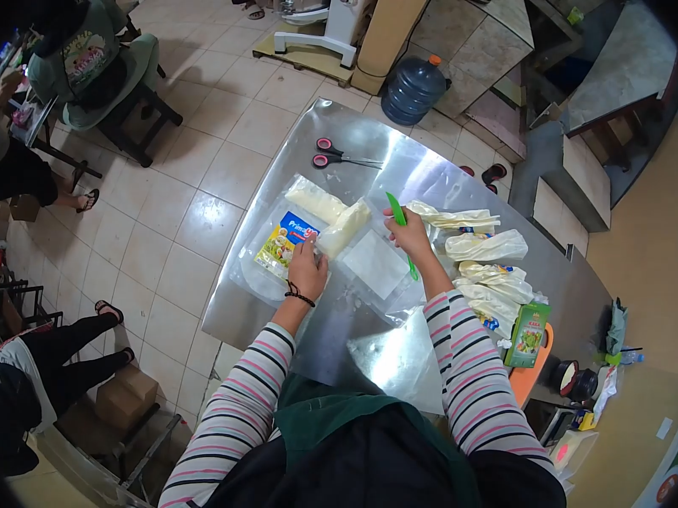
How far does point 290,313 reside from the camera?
1.360 feet

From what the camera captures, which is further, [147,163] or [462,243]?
[147,163]

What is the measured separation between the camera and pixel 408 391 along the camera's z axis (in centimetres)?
53.4

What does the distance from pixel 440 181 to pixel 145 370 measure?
1646mm

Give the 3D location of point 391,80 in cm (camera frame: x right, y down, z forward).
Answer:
(26.4, -89.5, 110.1)

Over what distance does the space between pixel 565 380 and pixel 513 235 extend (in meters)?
0.610

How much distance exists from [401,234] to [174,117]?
1341 mm

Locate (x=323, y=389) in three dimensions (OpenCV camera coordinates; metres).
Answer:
(-0.033, 0.294, 0.510)

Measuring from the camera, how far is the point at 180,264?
113.9 cm

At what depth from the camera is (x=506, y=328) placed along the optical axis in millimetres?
573

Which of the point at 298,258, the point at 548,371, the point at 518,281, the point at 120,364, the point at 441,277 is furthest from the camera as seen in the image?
the point at 120,364

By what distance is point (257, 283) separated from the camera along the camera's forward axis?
0.485m

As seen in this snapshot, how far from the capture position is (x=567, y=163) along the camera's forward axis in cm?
96.8

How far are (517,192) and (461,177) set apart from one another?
1117 millimetres

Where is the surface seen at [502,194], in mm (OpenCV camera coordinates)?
(1042, -391, 1398)

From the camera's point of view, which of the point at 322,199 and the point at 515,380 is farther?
the point at 515,380

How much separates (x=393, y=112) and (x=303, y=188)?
41.79 inches

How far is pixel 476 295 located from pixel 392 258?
0.222 m

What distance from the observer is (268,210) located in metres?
0.502

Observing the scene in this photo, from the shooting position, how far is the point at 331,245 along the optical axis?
50.5 cm

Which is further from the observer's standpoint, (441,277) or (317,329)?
(317,329)

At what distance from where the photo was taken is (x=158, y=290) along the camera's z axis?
109.5 centimetres

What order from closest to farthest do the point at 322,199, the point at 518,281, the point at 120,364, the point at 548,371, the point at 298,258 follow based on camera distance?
the point at 298,258 → the point at 322,199 → the point at 518,281 → the point at 548,371 → the point at 120,364
